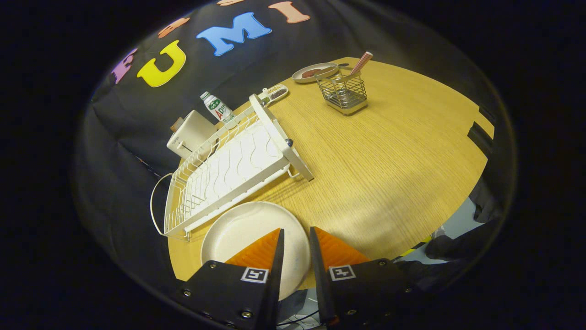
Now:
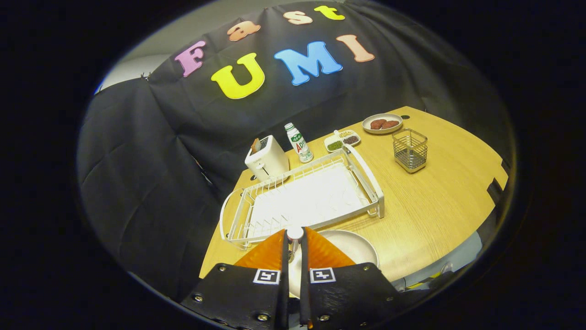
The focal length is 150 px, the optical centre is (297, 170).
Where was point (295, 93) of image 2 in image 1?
[218, 63]
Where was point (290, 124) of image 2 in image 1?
[205, 93]
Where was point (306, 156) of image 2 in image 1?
[228, 122]
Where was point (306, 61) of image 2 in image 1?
[230, 32]
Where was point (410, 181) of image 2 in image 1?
[348, 124]
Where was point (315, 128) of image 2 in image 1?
[244, 92]
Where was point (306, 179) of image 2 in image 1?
[230, 147]
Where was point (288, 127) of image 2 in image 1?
[204, 96]
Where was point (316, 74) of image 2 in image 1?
[241, 41]
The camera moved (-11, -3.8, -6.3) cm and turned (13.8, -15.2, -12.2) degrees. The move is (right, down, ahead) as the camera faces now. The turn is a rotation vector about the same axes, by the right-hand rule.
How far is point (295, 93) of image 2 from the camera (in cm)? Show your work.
Match in image 1: (218, 63)
Lens distortion: too large to triangulate
Depth by eye ~ 75.4 cm
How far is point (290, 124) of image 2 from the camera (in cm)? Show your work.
Match in image 1: (205, 93)
Lens distortion: too large to triangulate
Depth by eye ~ 56.1 cm
